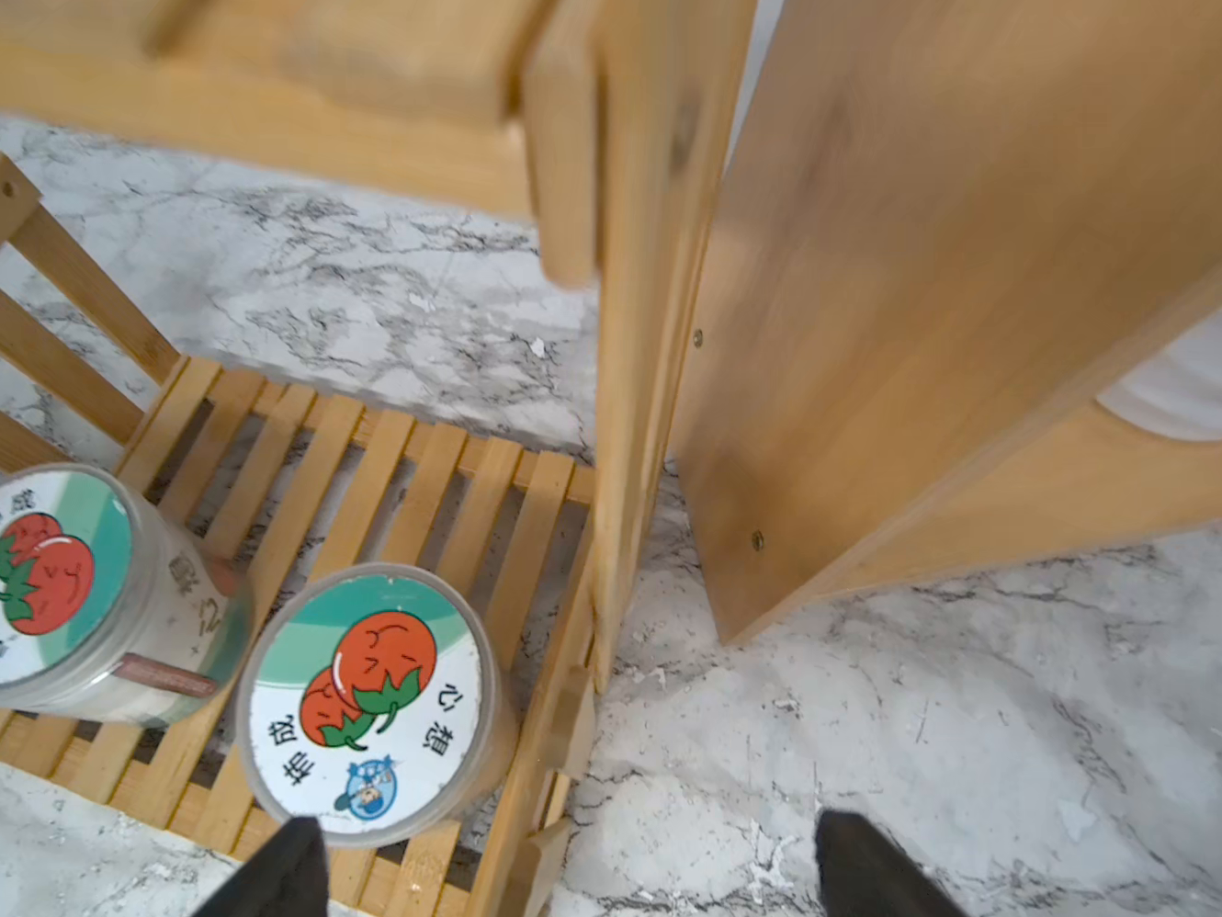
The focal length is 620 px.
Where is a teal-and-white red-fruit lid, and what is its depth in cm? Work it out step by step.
Location: (366, 709)
Edges: (254, 650), (484, 756)
Span in pixels = sqrt((484 - 254)**2 + (756 - 650)**2) = 253 px
True span ~ 8.3 cm
Depth = focal length * true span / span in pixels = 620 * 8.3 / 253 = 20.3 cm
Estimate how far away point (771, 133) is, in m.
0.211
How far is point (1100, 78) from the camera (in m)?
0.104
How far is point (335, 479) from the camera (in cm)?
34.2
